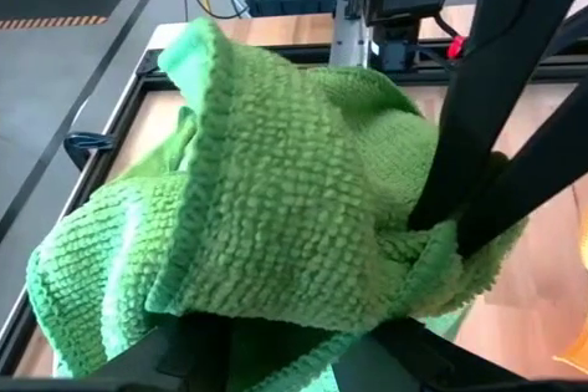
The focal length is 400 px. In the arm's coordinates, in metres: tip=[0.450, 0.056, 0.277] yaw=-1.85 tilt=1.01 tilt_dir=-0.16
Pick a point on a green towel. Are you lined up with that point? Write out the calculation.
Green towel: pixel (300, 196)
Going straight down, the gripper lands at: (278, 294)
Error right in the picture: about 0.009 m
Error up in the picture: about -0.008 m (measured in the arm's xy plane; from this camera angle, the point appears above the landing spot)
Picture right, in the arm's axes = (cos(yaw), sin(yaw)) = (cos(-1.85), sin(-1.85)) = (-0.276, -0.961)
Picture up, in the arm's axes = (-sin(yaw), cos(yaw)) = (0.961, -0.276)
Move = error right * picture right + error up * picture up = 0.009 * (-0.276, -0.961) + (-0.008) * (0.961, -0.276) = (-0.010, -0.006) m
Target = tip + move = (0.450, 0.056) + (-0.010, -0.006) = (0.440, 0.050) m
Length of the move = sqrt((-0.010)^2 + (-0.006)^2) = 0.012 m
Lined up (within 0.02 m)? 0.012 < 0.02, so yes
